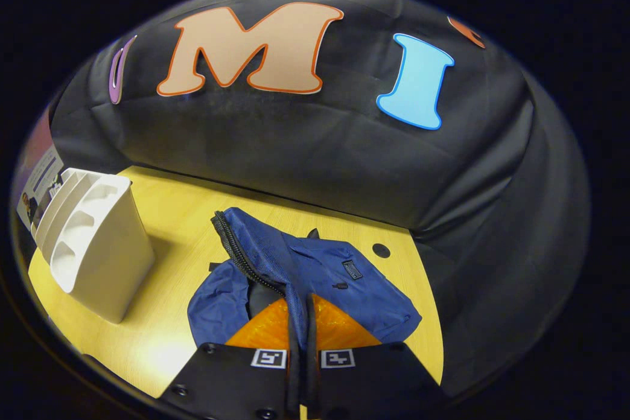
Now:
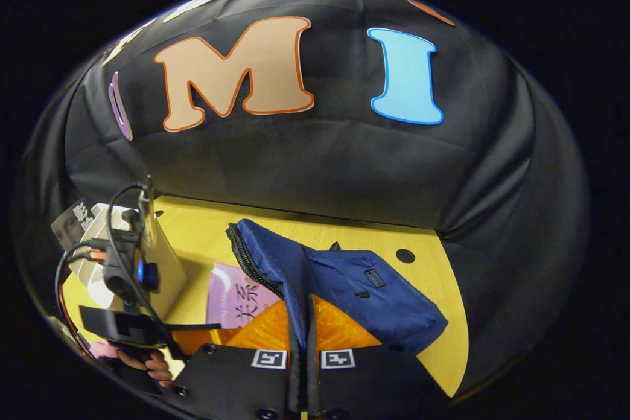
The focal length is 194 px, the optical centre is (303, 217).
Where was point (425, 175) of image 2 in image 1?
[411, 175]
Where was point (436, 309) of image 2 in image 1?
[410, 305]
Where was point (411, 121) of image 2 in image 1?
[411, 123]
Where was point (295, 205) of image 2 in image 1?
[275, 189]
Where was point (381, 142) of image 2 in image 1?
[377, 137]
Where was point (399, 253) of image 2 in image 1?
[375, 247]
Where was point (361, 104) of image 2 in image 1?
[367, 98]
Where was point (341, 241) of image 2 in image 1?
[319, 230]
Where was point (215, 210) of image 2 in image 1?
[187, 185]
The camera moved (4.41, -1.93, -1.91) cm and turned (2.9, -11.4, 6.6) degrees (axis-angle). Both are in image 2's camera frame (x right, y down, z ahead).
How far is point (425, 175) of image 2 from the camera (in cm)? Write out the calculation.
In image 1: (411, 175)
Lens distortion: too large to triangulate
Depth by eye ~ 38.5 cm
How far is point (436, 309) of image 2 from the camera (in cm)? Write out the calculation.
In image 1: (410, 305)
Lens distortion: too large to triangulate
Depth by eye ~ 27.3 cm
